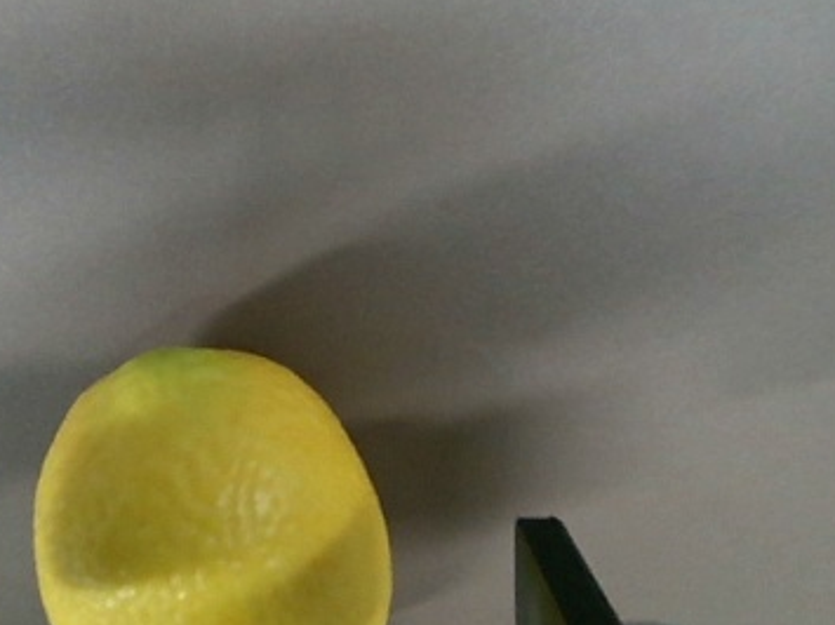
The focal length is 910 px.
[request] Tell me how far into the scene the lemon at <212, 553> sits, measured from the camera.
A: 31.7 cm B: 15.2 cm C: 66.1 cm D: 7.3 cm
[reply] B
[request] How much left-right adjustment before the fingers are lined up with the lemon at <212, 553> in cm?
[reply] Left by 0.5 cm.
